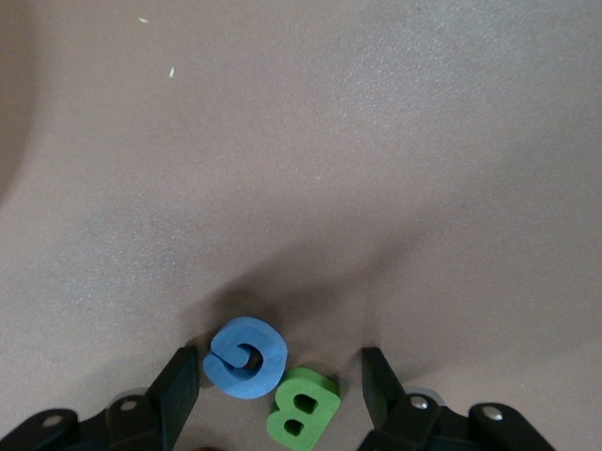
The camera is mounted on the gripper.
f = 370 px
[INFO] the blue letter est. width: 3.1 cm
